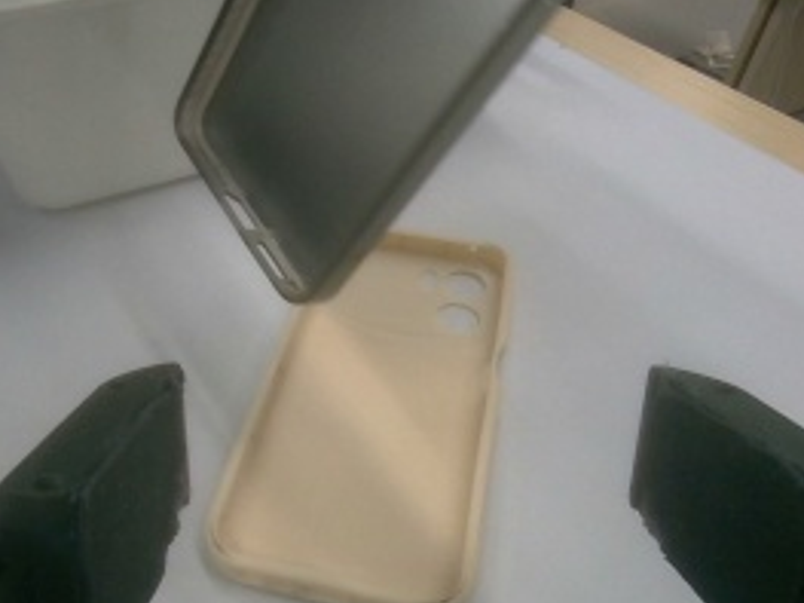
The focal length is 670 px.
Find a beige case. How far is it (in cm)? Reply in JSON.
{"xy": [343, 528], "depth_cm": 20.9}
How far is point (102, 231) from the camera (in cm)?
30.6
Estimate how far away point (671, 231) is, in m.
0.316
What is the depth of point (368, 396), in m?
0.244
